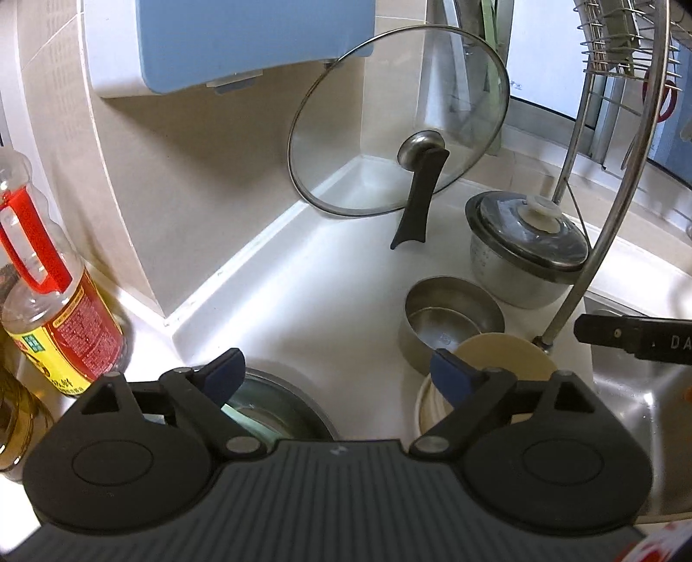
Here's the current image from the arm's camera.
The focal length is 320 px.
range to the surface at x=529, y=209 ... 35.5 cm
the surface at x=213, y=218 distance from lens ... 29.3 cm
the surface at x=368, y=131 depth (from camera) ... 55.6 cm
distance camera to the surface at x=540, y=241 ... 32.5 cm
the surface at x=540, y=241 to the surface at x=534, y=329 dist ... 11.1 cm
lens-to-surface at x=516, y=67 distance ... 49.0 cm
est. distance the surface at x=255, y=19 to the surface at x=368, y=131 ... 43.7 cm
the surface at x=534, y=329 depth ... 35.1 cm
